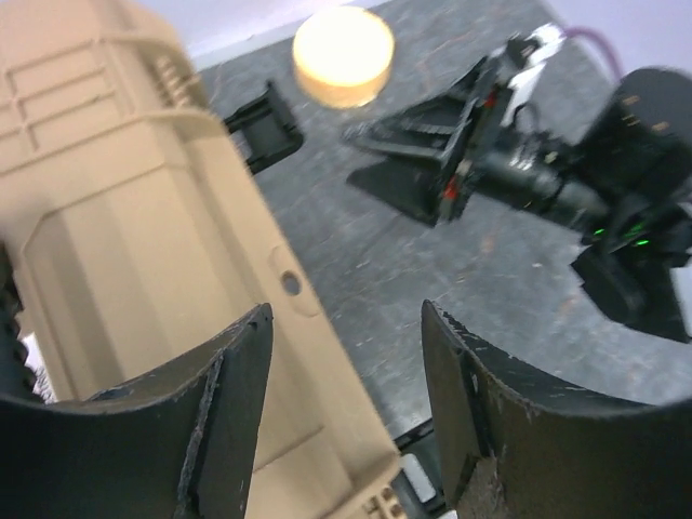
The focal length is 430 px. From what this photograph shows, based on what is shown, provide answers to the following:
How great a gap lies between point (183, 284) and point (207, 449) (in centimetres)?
11.8

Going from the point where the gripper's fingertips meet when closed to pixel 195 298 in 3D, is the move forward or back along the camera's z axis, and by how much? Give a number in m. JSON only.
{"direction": "forward", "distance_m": 0.036}

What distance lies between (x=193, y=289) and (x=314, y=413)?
76 millimetres

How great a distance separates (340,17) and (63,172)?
382 mm

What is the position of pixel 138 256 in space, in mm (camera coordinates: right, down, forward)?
(-96, -2, 189)

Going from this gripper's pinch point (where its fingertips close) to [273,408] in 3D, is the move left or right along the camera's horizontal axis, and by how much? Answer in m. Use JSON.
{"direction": "left", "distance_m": 0.030}

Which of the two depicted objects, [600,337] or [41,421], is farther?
[600,337]

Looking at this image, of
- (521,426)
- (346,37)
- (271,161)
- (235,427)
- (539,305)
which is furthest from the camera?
(346,37)

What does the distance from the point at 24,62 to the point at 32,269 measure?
11.2 cm

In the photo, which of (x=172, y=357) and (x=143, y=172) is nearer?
(x=172, y=357)

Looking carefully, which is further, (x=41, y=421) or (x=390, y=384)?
(x=390, y=384)

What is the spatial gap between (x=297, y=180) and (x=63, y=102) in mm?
256

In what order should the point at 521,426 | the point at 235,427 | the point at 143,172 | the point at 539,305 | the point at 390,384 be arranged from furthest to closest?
the point at 539,305 > the point at 390,384 > the point at 143,172 > the point at 235,427 > the point at 521,426

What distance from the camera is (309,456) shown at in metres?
0.17

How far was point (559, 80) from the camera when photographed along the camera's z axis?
519 millimetres

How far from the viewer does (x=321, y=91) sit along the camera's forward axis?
1.528ft

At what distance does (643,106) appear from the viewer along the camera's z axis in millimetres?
231

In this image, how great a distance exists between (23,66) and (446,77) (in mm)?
424

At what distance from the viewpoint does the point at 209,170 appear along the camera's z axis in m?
0.23

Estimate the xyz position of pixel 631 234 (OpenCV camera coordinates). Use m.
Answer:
(0.174, -0.017, 0.262)

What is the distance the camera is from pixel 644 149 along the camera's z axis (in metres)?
0.24

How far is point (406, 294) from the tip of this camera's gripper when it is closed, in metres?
0.28

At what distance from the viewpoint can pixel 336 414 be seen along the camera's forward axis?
197mm

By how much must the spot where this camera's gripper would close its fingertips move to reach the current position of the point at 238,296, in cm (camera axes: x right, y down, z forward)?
(-4.9, -0.4, 4.0)

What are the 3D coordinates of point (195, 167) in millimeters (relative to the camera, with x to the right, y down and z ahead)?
(-84, -50, 225)

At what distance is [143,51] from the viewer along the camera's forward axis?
0.769 feet

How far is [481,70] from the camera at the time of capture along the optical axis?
0.984ft
